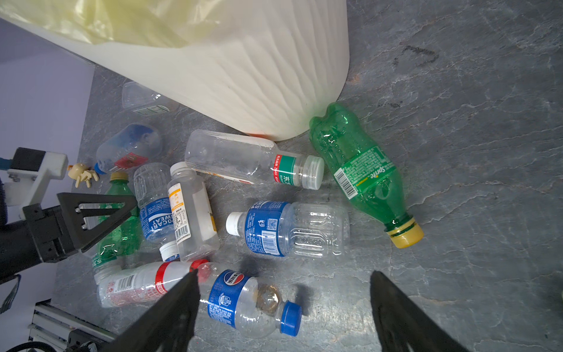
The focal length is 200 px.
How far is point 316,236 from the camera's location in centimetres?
21.7

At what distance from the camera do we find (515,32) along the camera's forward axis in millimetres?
209

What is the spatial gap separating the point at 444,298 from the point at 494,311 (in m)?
0.039

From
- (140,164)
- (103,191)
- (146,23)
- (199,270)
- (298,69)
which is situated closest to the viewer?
(146,23)

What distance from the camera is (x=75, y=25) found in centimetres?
8.7

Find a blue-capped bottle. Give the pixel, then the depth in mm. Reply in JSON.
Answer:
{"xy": [245, 301], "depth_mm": 248}

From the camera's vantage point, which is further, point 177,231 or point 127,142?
point 127,142

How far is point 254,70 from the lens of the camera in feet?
0.510

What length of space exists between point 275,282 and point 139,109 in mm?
421

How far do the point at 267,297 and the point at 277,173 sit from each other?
151mm

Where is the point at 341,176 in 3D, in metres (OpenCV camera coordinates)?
(0.066, 0.000, 0.217)

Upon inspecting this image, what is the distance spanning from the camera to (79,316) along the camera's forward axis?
479mm

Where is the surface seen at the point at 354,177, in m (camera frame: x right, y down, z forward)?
(0.077, 0.002, 0.206)

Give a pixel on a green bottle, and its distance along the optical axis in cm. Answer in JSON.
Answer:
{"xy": [359, 170], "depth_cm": 20.3}

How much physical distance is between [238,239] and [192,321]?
235 millimetres

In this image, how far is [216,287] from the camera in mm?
263

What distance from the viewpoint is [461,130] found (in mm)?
219

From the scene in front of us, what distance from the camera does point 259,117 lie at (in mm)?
225

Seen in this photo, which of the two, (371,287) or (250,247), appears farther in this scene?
(250,247)
